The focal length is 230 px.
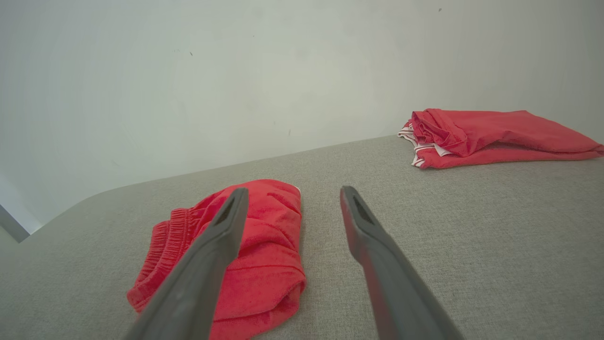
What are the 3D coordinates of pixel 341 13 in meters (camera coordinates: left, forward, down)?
(-0.083, 0.506, -0.385)

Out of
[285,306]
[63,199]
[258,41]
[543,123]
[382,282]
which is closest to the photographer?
[382,282]

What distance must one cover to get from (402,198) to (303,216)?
11.7cm

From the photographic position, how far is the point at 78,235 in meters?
0.34

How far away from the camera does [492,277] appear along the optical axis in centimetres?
17.7

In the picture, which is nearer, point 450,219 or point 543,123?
point 450,219

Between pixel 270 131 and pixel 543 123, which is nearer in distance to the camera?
pixel 543 123

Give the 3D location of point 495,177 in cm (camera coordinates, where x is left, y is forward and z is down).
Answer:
(-22.6, 26.9, -1.2)

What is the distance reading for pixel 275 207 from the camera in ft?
0.76

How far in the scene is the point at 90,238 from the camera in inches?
12.88

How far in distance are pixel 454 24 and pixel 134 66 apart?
2.566 feet

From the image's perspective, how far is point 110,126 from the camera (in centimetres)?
67.5

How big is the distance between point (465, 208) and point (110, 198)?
58.6 centimetres

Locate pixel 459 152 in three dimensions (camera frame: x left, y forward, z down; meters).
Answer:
(-0.206, 0.302, -0.046)

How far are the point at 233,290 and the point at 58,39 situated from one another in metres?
0.85

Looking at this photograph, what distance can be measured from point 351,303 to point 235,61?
597 millimetres

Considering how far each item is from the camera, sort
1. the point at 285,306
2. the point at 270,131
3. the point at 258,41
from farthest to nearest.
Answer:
1. the point at 270,131
2. the point at 258,41
3. the point at 285,306

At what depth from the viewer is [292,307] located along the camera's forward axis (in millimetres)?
180

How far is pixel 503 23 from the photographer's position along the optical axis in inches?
18.99

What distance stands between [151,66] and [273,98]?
32.8 centimetres

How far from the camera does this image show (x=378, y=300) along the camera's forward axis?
6.7 centimetres

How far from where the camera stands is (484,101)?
56.4cm

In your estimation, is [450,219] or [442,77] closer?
[450,219]
